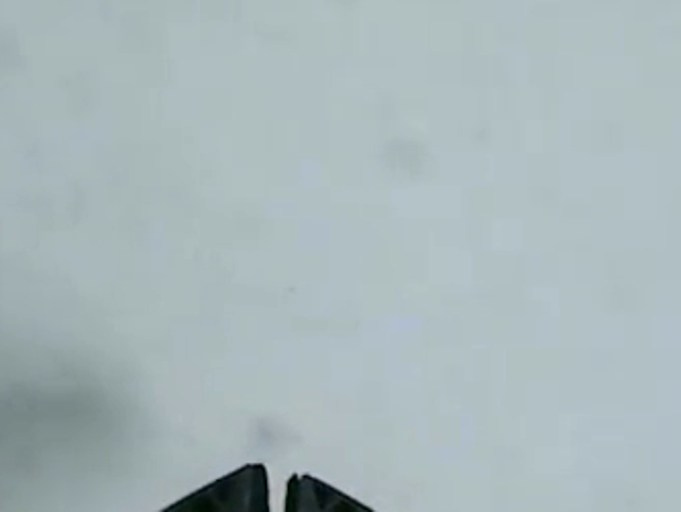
Could you tell me how far apart the spot at [639, 355] and the spot at [11, 5] really are? Answer: 143 mm
Could you tell me how far apart the spot at [219, 47] and the spot at [229, 49] really are? Answer: 2 mm
Could you tell me how far apart the spot at [396, 241] and the spot at [182, 19] really are? Answer: 57 mm
Estimate the camera's range to the spot at [182, 19]. Answer: 159 mm
Check: the spot at [229, 49] nearer than 89 mm to camera? Answer: Nope
is the spot at [639, 355] nearer to camera compared to the spot at [11, 5] Answer: Nope
How far away from the viewer does the spot at [219, 47] sit? Answer: 162 mm
Need depth of the spot at [396, 241] from the camera. Answer: 180 mm
